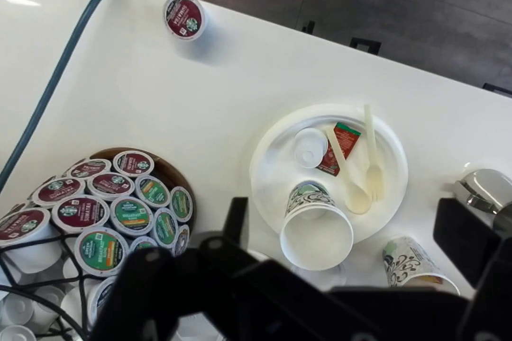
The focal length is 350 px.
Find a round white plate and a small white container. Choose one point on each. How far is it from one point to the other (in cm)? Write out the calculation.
Round white plate: at (273, 189), depth ≈ 51.8 cm
Small white container: at (310, 146), depth ≈ 47.7 cm
Difference across the image ≈ 8.0 cm
Depth difference = 51.8 − 47.7 = 4.1 cm
Distance = √(difference across the image² + depth difference²) = √(8.0² + 4.1²) = 9.0 cm
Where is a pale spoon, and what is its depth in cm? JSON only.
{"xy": [357, 197], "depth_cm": 51.4}
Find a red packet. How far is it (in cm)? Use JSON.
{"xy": [349, 140], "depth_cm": 48.2}
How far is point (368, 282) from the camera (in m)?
0.581
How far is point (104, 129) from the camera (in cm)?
49.6
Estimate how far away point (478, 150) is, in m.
0.492
